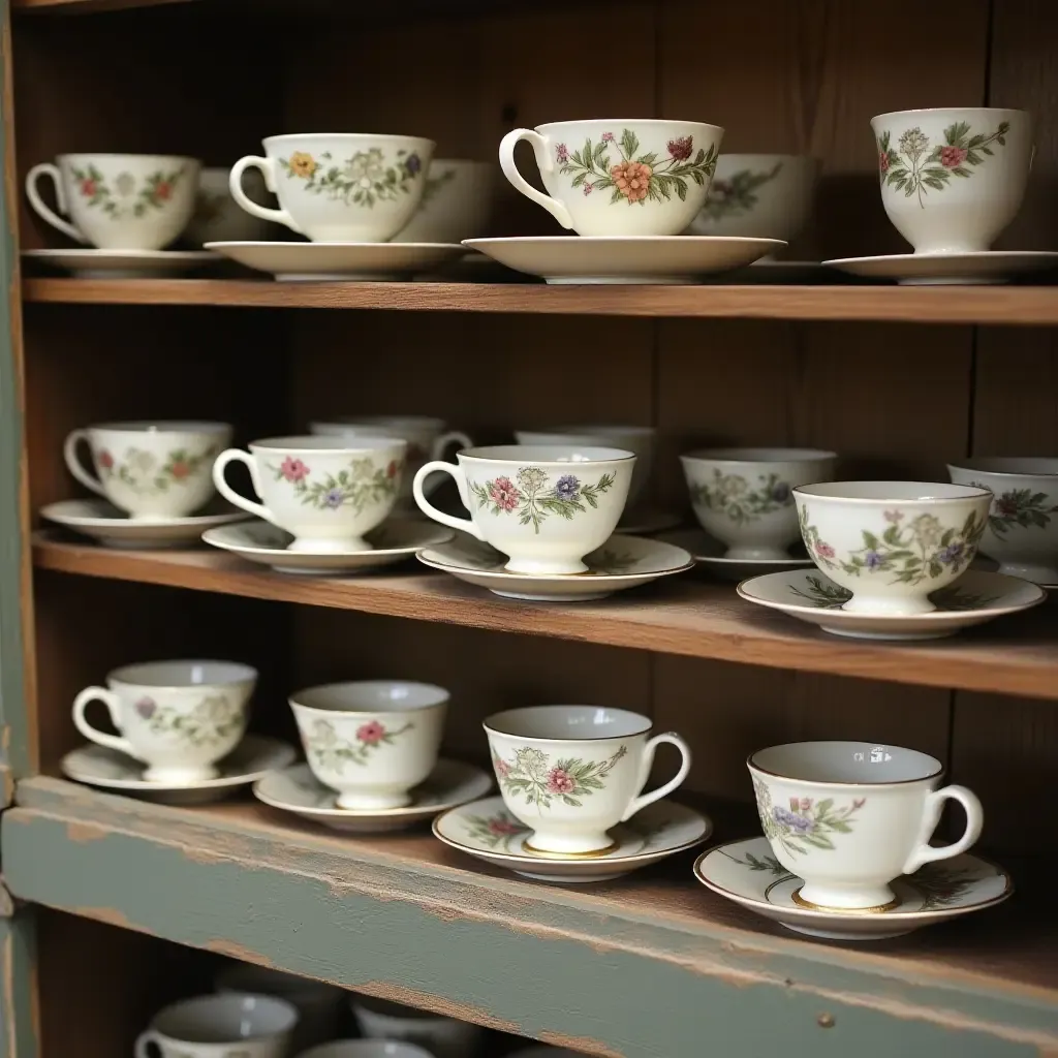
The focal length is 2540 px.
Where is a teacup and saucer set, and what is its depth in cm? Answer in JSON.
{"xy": [622, 204], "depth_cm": 116.2}
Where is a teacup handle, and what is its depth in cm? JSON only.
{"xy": [542, 165], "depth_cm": 117.9}
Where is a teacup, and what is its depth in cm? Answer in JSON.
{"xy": [854, 818], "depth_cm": 113.0}
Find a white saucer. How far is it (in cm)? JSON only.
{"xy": [625, 257], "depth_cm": 115.8}
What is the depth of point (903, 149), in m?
1.139
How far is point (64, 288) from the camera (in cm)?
131.2
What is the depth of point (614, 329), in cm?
138.8
